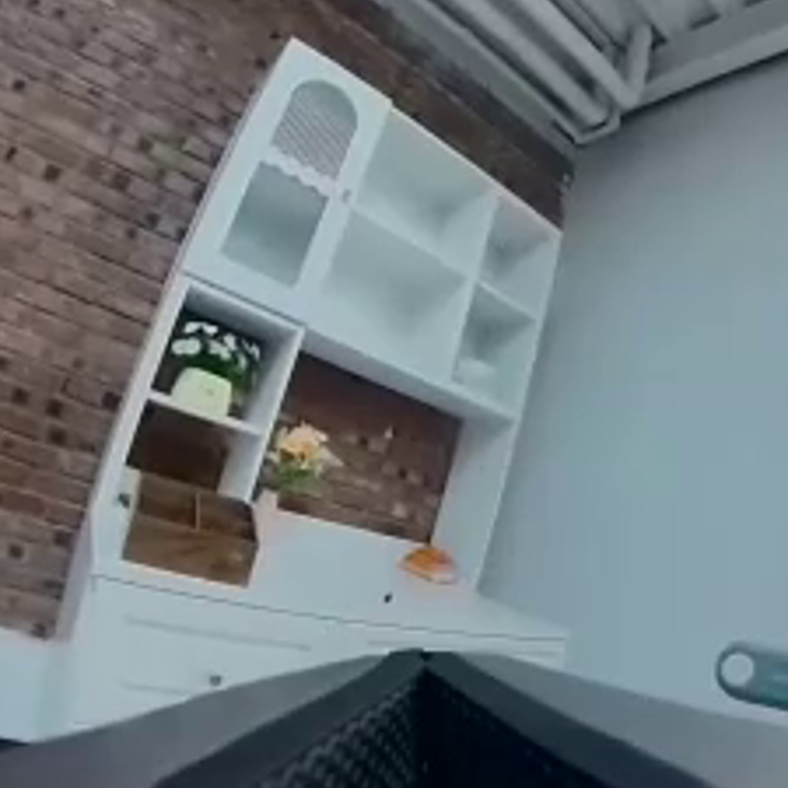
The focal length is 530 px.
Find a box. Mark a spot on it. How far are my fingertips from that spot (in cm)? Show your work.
Where the fingertips would meet: pixel (459, 640), depth ≈ 11.0 cm
Box: pixel (187, 530), depth ≈ 71.5 cm
Ahead = object depth - fingertip depth = 71.5 - 11.0 = 60.5 cm
Right of the fingertips ≈ -34.8 cm
Down from the fingertips ≈ 13.9 cm
Total distance = √(ahead² + right² + down²) = √(60.5² + (-34.8)² + 13.9²) = 71.2 cm
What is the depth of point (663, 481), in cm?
150.6
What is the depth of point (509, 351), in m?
1.641
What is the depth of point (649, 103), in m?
2.025
